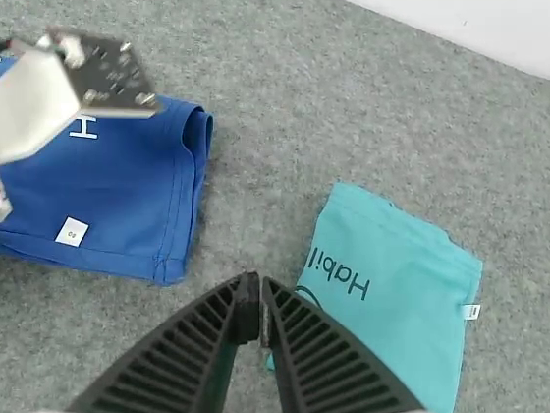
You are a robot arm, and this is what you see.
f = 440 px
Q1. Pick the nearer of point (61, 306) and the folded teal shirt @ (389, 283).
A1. point (61, 306)

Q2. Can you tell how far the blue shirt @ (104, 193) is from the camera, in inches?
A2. about 12.8 inches

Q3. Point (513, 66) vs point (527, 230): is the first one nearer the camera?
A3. no

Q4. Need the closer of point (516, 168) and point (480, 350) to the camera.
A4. point (480, 350)

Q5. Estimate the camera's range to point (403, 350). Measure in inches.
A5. about 13.7 inches

